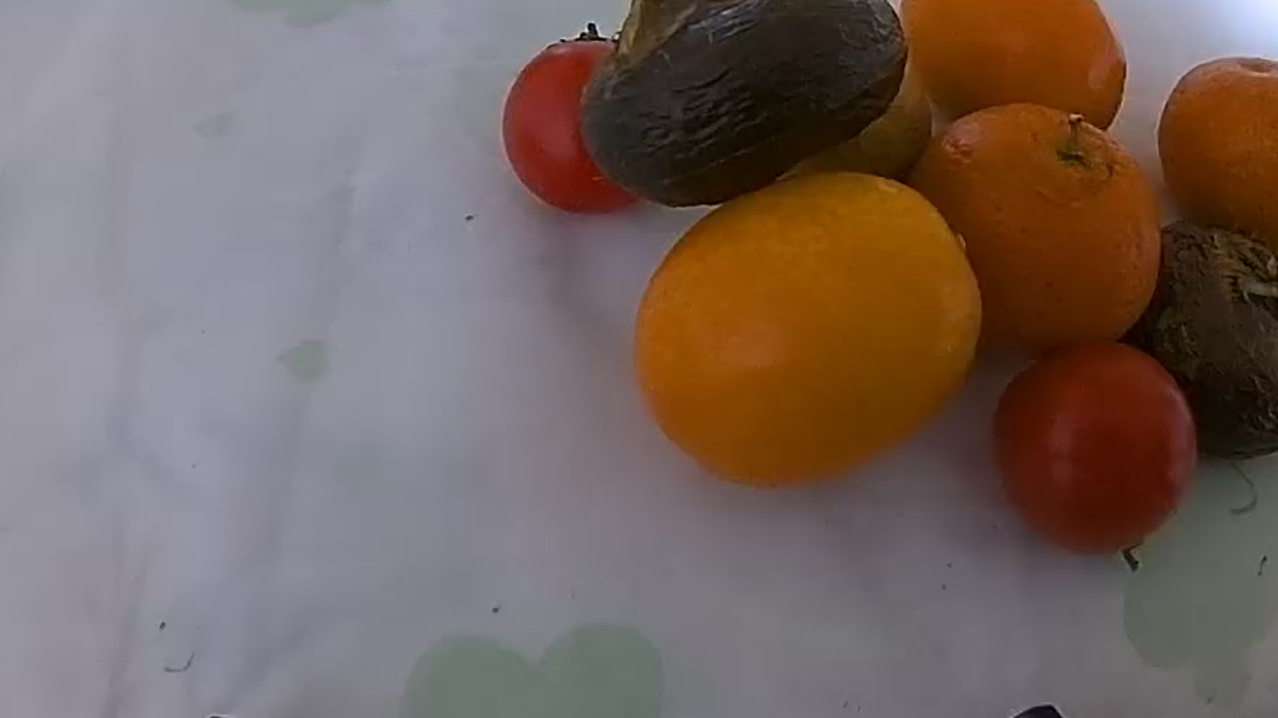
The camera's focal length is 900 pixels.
1. Is the width of the yellow fruit at (812,319) too great for fingers that open to 30 millimetres?
Yes
2. As the camera sees it, how much left or right, up or down, and forward or back does the yellow fruit at (812,319) need to travel to get to the dark wrinkled fruit at (730,76)? Report lengths in millimetres.
9 millimetres left, 27 millimetres up, 2 millimetres back
